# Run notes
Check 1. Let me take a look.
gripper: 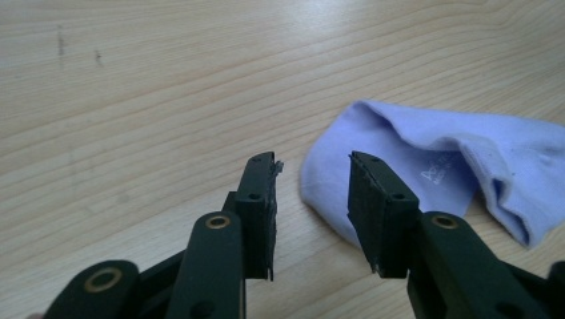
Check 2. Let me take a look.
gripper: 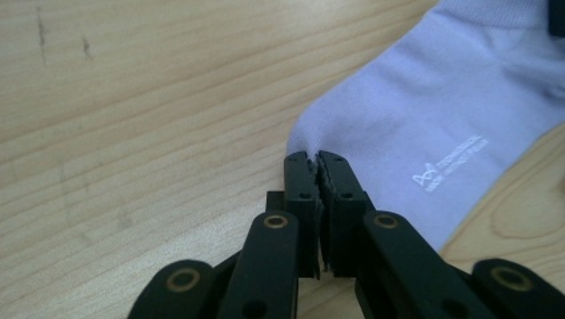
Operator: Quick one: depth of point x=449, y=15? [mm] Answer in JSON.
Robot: {"result_mm": 158}
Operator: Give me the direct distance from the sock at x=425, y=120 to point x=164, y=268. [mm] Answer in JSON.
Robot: {"result_mm": 125}
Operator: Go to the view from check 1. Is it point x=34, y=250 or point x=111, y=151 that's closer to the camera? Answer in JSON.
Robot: {"result": "point x=34, y=250"}
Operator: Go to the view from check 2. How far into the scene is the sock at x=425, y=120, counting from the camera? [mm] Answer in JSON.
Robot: {"result_mm": 135}
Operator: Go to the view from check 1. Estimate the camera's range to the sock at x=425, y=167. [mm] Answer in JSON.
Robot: {"result_mm": 150}
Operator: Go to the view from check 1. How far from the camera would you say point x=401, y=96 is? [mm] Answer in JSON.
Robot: {"result_mm": 181}
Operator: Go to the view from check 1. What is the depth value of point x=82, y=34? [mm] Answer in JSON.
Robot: {"result_mm": 190}
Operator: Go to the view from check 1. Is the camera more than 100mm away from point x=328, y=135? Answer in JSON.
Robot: {"result": true}
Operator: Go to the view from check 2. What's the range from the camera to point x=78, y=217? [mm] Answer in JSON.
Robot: {"result_mm": 121}
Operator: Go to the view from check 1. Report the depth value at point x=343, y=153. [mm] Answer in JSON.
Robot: {"result_mm": 151}
